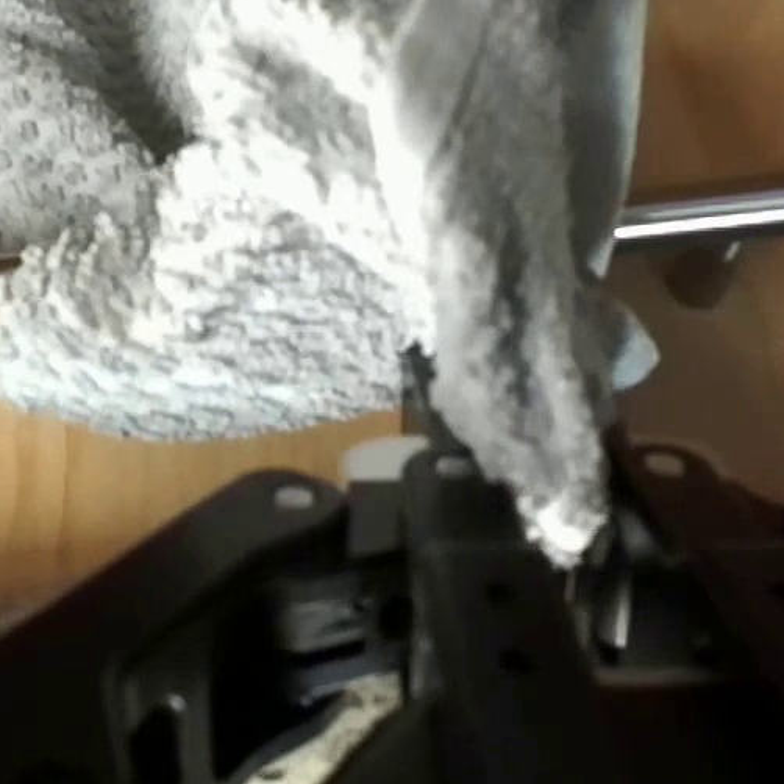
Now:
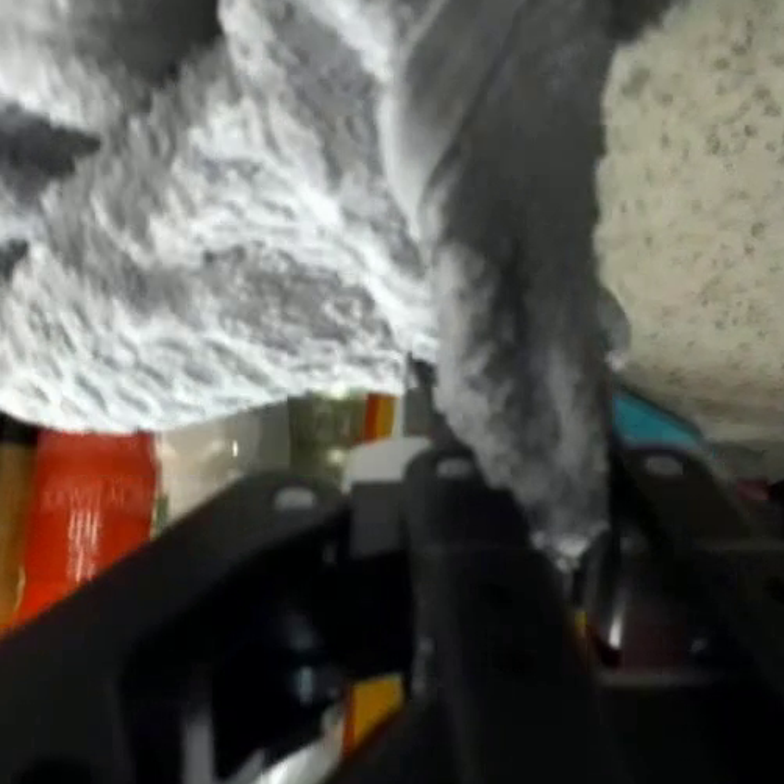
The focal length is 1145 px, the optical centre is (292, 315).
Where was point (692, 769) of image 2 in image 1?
on the gripper
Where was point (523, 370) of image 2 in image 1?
moved
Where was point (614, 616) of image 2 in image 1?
on the gripper
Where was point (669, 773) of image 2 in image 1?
on the gripper
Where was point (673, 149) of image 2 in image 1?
out of view
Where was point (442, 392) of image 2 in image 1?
moved
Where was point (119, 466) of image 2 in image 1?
out of view
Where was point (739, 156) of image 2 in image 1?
out of view
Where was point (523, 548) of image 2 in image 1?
on the gripper
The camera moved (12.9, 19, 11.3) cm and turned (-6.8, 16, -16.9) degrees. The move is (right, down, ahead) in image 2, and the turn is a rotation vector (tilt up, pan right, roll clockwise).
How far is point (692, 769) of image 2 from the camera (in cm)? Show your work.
Same point in image 1: it moves with the camera, so can't triangulate
Depth by eye ≈ 8.7 cm
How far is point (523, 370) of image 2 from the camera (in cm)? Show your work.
Same point in image 1: it moved, so can't triangulate
Depth by eye ≈ 12.5 cm
